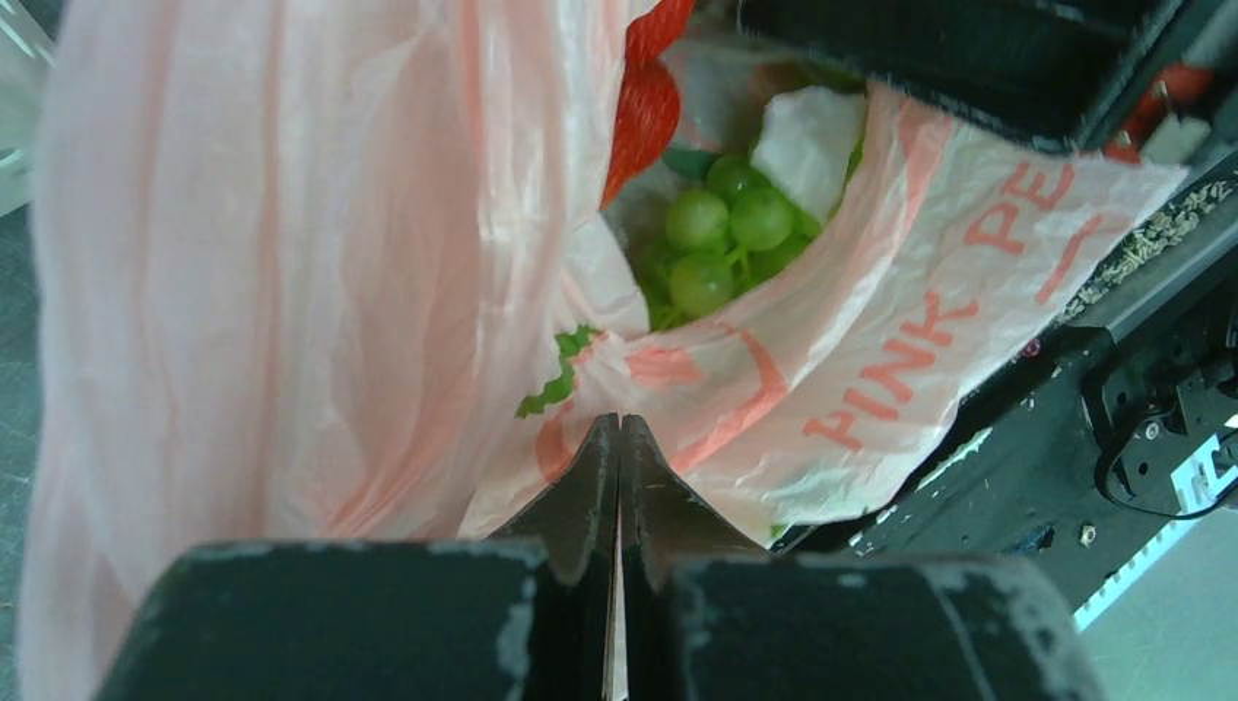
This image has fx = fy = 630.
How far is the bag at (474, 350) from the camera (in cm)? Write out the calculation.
Physical span ~ 23.7 cm
Endpoints: (41, 350), (1013, 350)
Apparent span = 1013 - 41 = 972 px
Distance = focal length * physical span / apparent span = 630 * 23.7 / 972 = 15.4 cm
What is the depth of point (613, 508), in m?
0.097
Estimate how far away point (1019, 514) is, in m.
0.277
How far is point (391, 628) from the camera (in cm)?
3.1
